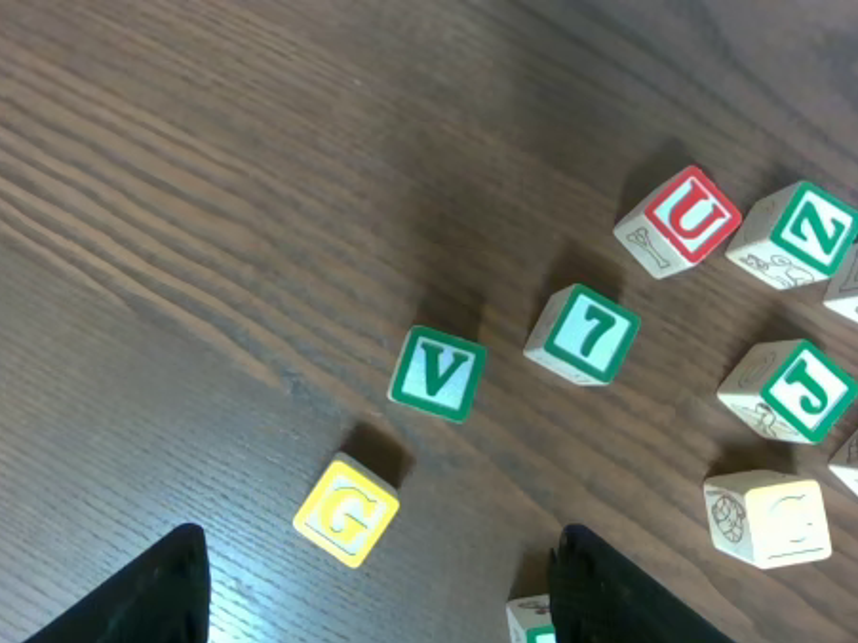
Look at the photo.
required jaw opening for the green-edged cube at pixel (x=440, y=362): 0.031 meters.
the yellow cube at pixel (x=352, y=505) grasp width: 0.030 meters.
estimated 3D distance, the yellow cube at pixel (x=352, y=505) to the green-edged cube at pixel (x=440, y=362): 0.062 meters.
